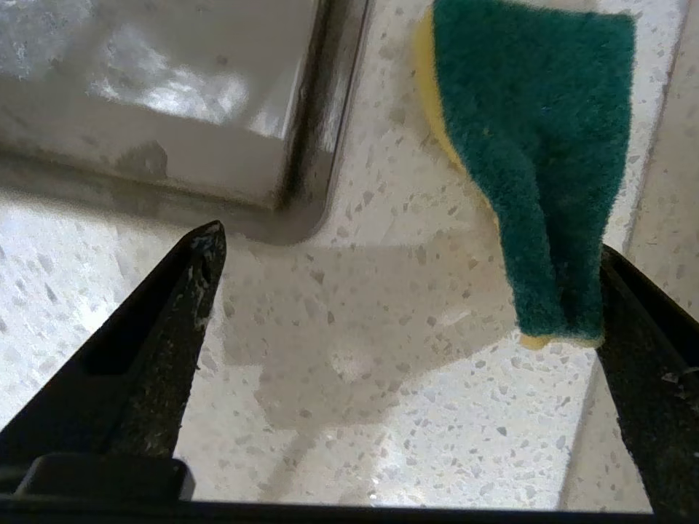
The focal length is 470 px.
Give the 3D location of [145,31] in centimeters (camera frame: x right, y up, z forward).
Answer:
(-14.3, 16.2, 32.8)

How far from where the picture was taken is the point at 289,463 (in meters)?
0.141

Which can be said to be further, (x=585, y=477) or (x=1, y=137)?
(x=1, y=137)

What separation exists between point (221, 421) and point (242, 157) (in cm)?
24.0

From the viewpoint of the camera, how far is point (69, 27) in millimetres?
323

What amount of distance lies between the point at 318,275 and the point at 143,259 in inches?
1.92

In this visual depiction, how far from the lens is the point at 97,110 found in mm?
329

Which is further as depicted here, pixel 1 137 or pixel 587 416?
pixel 1 137

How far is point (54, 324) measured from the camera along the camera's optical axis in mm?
129

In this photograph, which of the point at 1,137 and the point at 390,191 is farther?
the point at 1,137

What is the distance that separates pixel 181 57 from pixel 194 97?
2.9 cm

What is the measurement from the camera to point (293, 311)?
5.39 inches

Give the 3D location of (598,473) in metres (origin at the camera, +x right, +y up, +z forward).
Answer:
(0.077, -0.065, 0.143)

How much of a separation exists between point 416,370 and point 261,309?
0.050 m

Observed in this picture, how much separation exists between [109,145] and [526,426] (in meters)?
0.320

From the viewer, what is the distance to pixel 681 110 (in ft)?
0.454

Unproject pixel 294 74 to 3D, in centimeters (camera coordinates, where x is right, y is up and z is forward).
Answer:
(-4.0, 13.6, 33.9)

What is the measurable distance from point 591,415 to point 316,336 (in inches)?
3.65

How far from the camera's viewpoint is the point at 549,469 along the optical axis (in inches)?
5.95

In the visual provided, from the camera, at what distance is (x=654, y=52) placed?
0.143 meters

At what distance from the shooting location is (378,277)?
0.456ft
